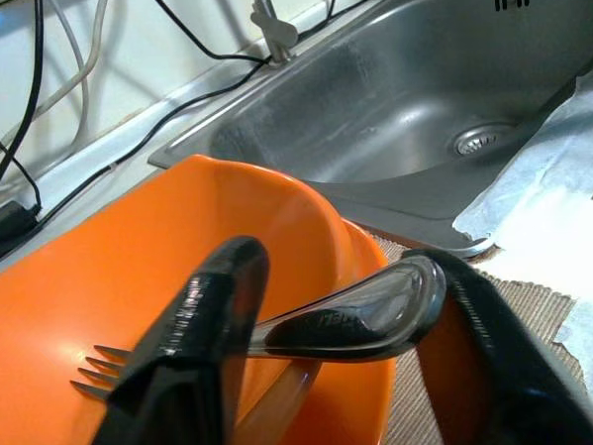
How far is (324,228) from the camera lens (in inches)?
6.67

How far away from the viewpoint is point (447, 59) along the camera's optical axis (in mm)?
646

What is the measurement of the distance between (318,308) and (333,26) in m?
0.677

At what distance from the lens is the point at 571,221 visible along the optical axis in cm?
16.8

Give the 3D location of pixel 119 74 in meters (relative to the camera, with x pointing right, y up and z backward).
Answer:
(-0.231, 0.192, -0.525)

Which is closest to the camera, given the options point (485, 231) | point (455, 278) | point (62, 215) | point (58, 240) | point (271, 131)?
point (455, 278)

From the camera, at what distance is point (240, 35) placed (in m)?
0.624

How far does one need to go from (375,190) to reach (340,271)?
0.123 meters

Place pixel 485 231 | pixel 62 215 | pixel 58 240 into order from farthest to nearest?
pixel 62 215 → pixel 58 240 → pixel 485 231

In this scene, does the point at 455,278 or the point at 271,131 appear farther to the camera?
the point at 271,131

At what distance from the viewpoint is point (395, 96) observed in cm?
67.8

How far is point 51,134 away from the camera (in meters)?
0.493

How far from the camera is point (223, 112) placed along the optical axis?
1.742 ft

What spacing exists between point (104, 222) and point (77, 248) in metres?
0.021

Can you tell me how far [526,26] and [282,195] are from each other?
0.541m

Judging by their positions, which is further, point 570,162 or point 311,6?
point 311,6

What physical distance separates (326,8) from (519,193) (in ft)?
2.048

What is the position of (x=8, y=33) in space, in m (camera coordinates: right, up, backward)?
(-0.312, 0.205, -0.438)

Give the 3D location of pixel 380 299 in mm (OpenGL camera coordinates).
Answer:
(18, -16, -84)

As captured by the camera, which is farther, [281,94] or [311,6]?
[311,6]

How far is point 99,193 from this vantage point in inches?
18.46

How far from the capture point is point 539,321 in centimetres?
13.9

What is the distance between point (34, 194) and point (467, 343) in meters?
0.531
